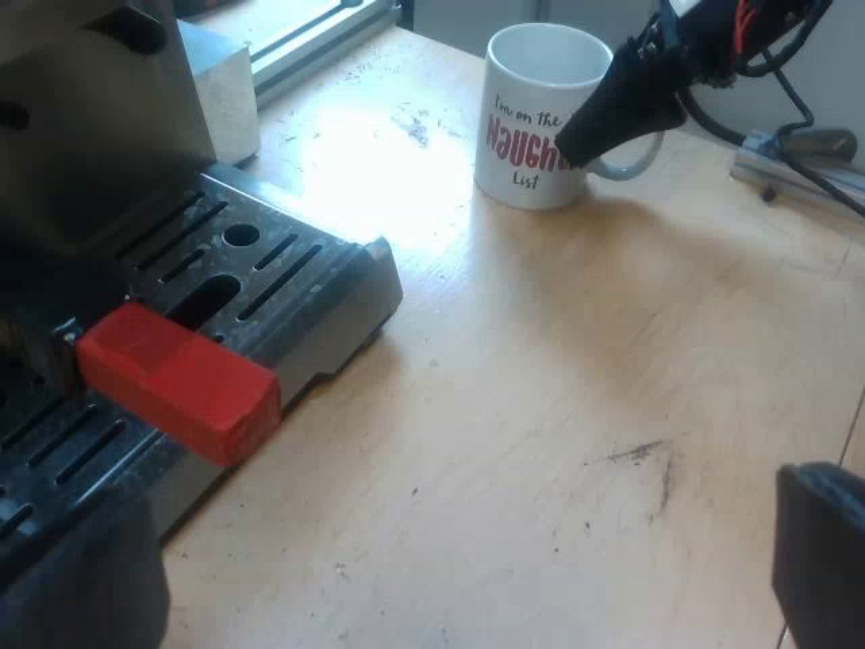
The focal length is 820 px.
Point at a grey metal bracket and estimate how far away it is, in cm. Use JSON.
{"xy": [762, 168], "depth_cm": 58.6}
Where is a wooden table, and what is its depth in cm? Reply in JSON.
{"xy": [541, 406], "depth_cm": 43.7}
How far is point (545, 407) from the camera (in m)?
0.437
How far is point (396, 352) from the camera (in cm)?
45.5
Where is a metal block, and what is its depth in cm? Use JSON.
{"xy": [223, 88], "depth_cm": 51.0}
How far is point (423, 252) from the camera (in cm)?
51.4
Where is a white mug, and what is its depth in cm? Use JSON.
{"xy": [538, 119], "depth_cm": 50.9}
